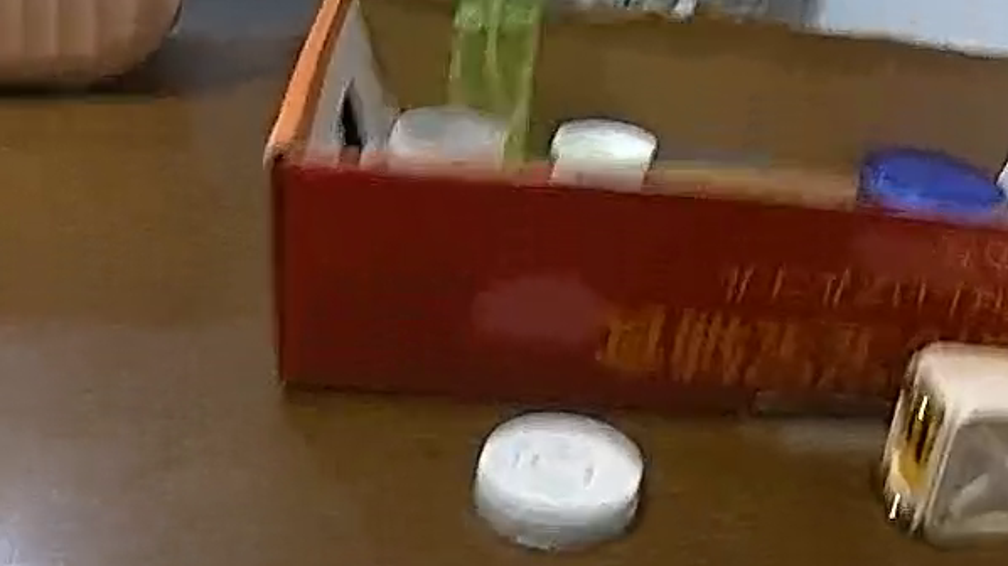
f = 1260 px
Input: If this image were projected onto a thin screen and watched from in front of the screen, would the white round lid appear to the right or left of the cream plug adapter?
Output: left
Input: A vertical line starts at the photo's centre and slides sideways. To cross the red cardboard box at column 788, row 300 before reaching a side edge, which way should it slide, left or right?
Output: right
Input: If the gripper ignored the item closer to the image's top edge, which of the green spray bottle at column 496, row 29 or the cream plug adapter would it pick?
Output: the cream plug adapter
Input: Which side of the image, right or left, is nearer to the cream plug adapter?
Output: right
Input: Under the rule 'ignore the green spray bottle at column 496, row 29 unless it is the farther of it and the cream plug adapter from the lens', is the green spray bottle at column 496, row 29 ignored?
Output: no
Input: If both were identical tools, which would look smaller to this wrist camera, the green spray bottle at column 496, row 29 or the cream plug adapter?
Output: the green spray bottle
